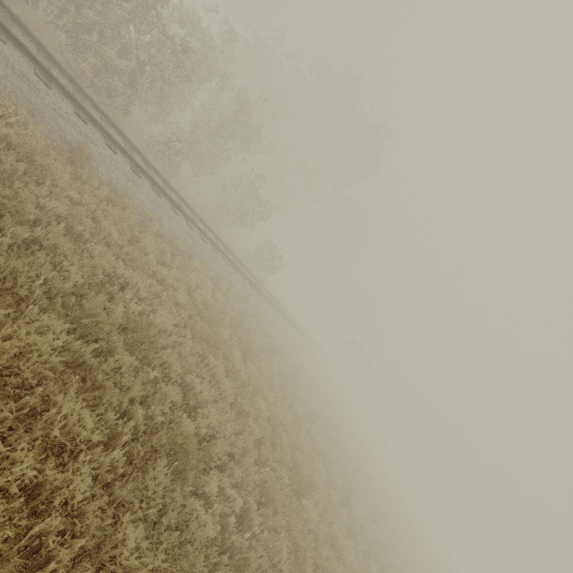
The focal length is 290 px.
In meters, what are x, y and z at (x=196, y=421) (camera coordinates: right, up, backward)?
(-1.71, -2.57, -5.46)

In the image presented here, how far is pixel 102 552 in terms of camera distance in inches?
121

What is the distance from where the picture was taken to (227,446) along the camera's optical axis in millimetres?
5695

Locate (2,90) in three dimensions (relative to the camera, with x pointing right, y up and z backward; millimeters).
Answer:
(-5744, 3953, -5789)

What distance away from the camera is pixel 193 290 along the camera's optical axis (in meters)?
9.27

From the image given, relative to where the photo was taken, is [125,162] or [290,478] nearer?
[290,478]

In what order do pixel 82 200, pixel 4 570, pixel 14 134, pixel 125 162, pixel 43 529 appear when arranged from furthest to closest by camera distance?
1. pixel 125 162
2. pixel 82 200
3. pixel 14 134
4. pixel 43 529
5. pixel 4 570

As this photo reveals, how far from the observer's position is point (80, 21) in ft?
31.5

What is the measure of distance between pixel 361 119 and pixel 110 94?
20438 mm

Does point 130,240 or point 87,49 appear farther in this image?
point 87,49

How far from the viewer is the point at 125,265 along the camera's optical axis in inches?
252

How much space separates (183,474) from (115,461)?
1.08 m

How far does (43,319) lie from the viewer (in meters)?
3.73

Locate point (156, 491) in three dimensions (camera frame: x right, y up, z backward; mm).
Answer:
(-1798, -2837, -3955)

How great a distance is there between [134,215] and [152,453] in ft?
22.4

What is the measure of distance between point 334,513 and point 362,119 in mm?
27651

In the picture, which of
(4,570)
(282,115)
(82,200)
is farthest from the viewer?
(282,115)

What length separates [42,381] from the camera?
142 inches

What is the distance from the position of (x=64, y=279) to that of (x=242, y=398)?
16.8 ft
